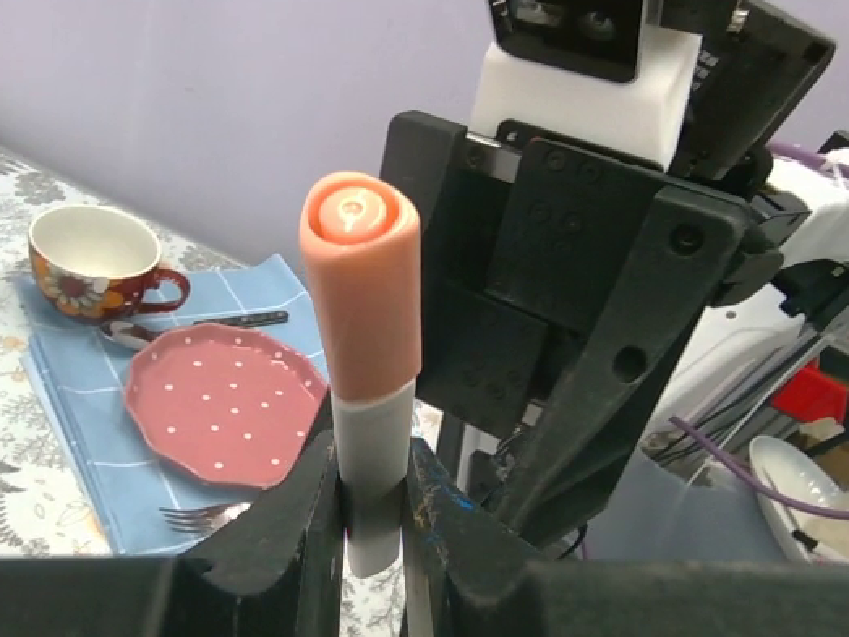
Q: What width must the gripper clear to close on the cup near [94, 258]? Report lengths in mm. A rough figure will do. Spell it out.
A: one hundred eleven millimetres
Q: How far from the camera would you say the pink dotted plate is? Report lengths in mm. A rough figure will do. Spell it out.
A: five hundred ninety-three millimetres
